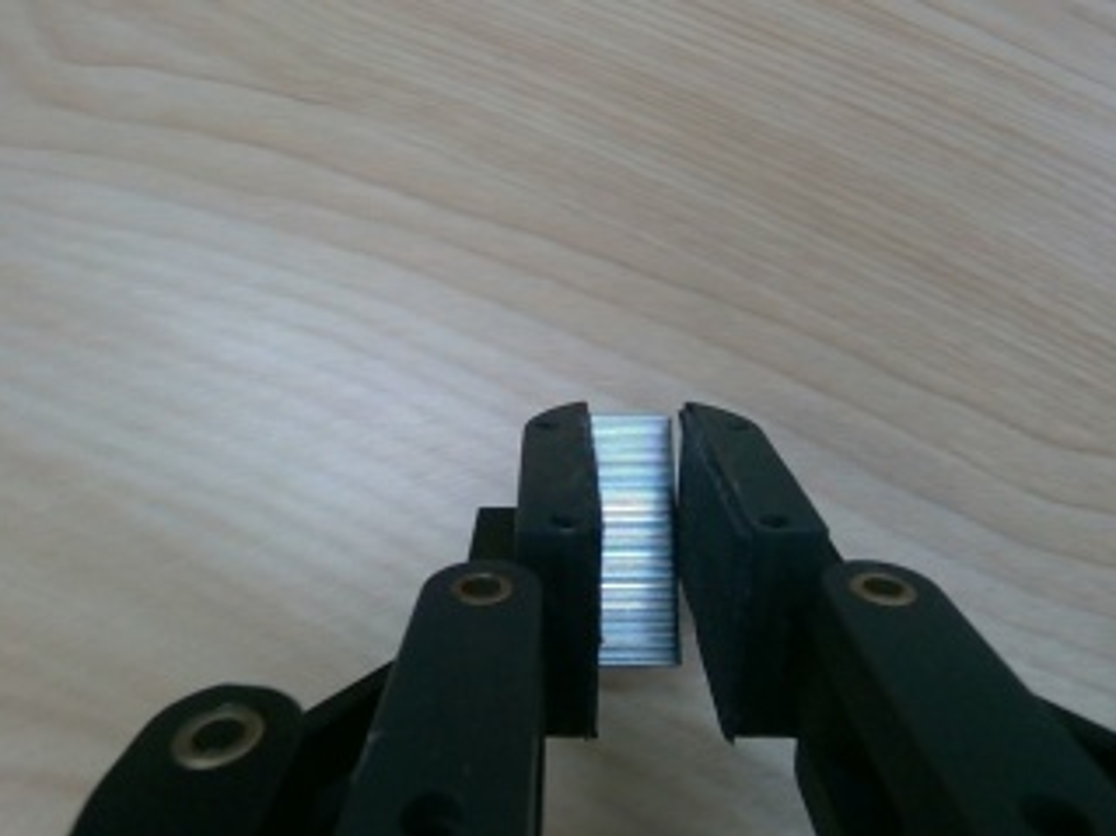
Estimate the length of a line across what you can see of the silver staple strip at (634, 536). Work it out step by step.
Real span ≈ 3.4 cm
Opposite edges: (632, 416), (638, 665)
Apparent span = √((638 - 632)² + (665 - 416)²) = 249 px
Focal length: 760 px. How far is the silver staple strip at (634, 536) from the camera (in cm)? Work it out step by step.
Distance from the camera = focal length × real span / apparent span = 760 × 3.4 / 249 = 10.4 cm
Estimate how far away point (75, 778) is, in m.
0.113
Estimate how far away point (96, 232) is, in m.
0.147
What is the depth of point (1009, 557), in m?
0.122
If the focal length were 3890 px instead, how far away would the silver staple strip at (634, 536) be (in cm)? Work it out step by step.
Distance from the camera = focal length × real span / apparent span = 3890 × 3.4 / 249 = 53.1 cm
